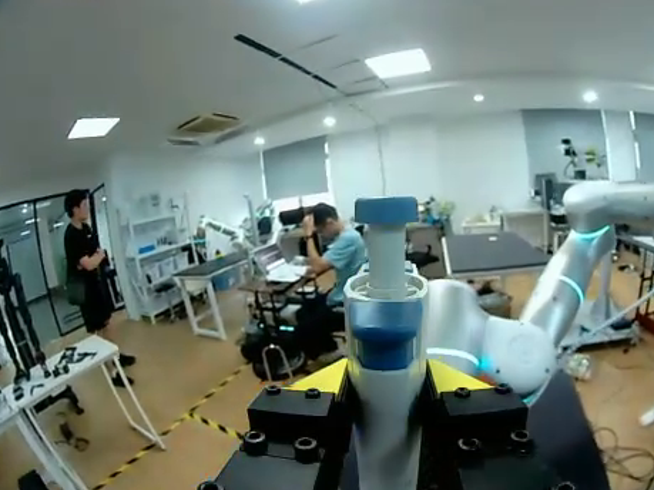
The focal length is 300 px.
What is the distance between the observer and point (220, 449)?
4.799 feet

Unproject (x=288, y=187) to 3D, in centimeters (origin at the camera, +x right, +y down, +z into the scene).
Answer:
(-80.3, -116.3, 608.4)

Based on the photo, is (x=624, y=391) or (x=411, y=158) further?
(x=411, y=158)

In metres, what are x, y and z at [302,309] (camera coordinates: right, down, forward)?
(-0.201, 0.512, 2.374)

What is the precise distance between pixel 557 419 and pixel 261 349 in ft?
4.077

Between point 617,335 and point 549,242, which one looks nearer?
point 617,335

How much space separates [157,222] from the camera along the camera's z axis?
4.399 metres

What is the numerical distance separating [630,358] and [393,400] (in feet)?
8.042

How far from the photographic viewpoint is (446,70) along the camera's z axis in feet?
9.479

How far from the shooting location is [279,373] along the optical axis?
1436 millimetres

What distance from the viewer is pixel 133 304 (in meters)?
4.093

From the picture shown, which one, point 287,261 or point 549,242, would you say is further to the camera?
point 549,242

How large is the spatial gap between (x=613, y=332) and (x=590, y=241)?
199.6 cm

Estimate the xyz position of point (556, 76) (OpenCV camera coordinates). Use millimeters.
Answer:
(2673, -2139, 2475)

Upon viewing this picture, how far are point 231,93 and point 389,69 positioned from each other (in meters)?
1.737

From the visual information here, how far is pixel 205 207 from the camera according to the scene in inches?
207.34

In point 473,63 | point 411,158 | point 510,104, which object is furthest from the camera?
point 411,158

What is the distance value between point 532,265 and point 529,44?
87.65 inches

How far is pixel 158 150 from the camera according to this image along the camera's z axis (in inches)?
172.62

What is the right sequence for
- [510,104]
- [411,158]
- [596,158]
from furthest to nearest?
1. [411,158]
2. [510,104]
3. [596,158]

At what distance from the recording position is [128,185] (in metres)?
3.942

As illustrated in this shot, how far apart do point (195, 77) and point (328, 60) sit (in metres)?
1.283

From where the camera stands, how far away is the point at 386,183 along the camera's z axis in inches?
207.47
